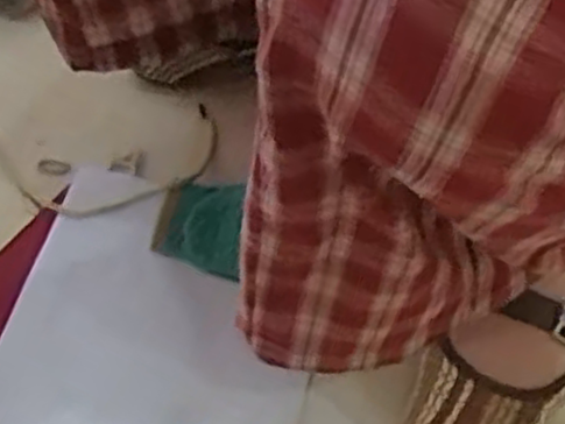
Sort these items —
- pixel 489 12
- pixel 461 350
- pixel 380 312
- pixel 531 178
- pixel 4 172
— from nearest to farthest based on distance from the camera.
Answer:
pixel 489 12, pixel 531 178, pixel 380 312, pixel 461 350, pixel 4 172

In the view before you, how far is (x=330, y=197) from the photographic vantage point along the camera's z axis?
323 mm

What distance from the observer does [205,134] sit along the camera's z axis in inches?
27.82

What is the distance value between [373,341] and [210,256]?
211 millimetres

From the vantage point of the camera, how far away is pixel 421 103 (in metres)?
0.216

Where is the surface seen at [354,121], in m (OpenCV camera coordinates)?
(0.020, -0.025, 0.236)

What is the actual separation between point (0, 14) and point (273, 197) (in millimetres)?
543

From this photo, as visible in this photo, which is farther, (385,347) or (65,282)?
(65,282)

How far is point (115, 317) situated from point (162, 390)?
0.207ft

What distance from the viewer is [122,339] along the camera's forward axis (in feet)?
1.900

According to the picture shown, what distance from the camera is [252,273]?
0.391m

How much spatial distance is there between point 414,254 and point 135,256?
306 millimetres

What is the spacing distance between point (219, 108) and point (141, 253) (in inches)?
6.25

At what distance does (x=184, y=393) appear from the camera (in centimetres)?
55.9

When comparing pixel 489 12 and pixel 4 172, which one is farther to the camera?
pixel 4 172

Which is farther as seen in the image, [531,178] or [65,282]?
[65,282]

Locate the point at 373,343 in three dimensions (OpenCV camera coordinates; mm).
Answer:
(46, 67, 432)

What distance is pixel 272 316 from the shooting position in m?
0.420

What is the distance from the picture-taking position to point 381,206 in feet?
1.002

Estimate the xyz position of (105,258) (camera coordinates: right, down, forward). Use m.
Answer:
(-0.125, 0.033, 0.612)

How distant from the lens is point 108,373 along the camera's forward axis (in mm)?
565

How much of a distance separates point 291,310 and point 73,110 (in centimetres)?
37.0

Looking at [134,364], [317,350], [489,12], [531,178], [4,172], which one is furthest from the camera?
[4,172]
